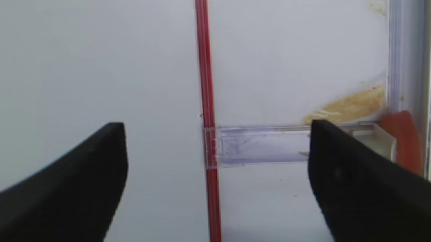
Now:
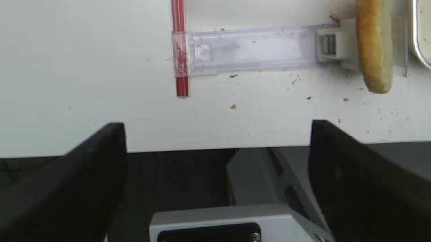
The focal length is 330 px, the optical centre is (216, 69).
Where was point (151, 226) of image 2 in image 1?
out of view
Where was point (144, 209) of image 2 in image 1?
out of view
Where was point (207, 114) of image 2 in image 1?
out of view
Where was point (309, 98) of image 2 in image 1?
out of view
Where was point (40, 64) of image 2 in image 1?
out of view
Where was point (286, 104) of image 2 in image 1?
out of view
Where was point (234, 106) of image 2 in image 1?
out of view
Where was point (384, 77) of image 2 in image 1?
out of view
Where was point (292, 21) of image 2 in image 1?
out of view
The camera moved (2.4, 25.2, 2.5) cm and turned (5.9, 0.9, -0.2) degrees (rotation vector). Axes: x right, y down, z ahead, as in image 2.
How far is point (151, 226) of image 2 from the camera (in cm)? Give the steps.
Match in image 1: out of view, so can't triangulate
Depth ≈ 26.9 cm
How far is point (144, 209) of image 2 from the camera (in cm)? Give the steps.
Match in image 1: out of view, so can't triangulate
Depth ≈ 84.9 cm
